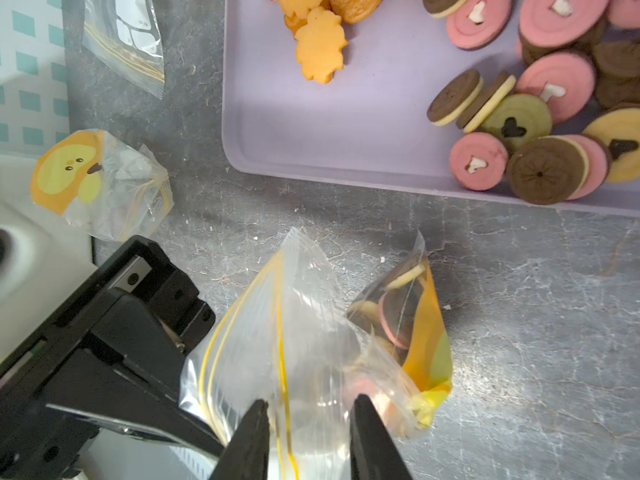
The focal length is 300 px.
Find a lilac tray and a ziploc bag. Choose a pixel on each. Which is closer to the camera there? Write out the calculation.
Lilac tray: pixel (352, 132), depth ≈ 22.3 cm
Ziploc bag: pixel (103, 183), depth ≈ 33.3 cm
Compare the depths: 22.3 < 33.3
Answer: lilac tray
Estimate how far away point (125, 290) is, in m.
0.145
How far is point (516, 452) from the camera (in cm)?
18.8
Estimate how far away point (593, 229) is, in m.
0.155
